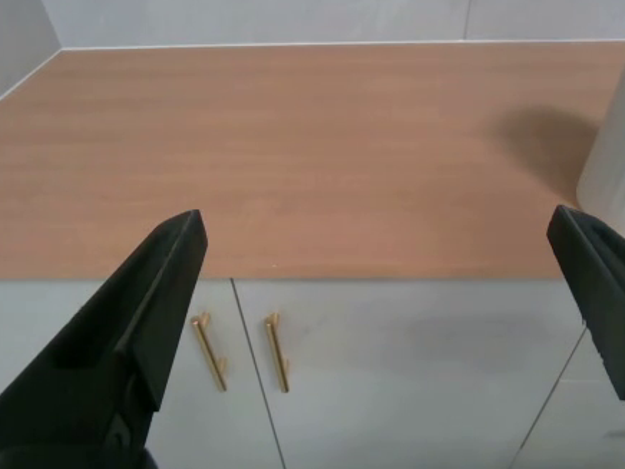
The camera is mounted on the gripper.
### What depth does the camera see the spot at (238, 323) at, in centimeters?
Roughly 53.6 centimeters.

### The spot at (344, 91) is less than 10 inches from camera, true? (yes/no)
No.

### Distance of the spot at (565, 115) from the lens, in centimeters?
Roughly 66.0 centimeters.

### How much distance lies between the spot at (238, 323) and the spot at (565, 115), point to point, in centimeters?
Roughly 54.9 centimeters.

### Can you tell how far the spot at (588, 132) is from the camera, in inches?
Roughly 24.2 inches.

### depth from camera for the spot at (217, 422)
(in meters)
Roughly 0.756 meters.

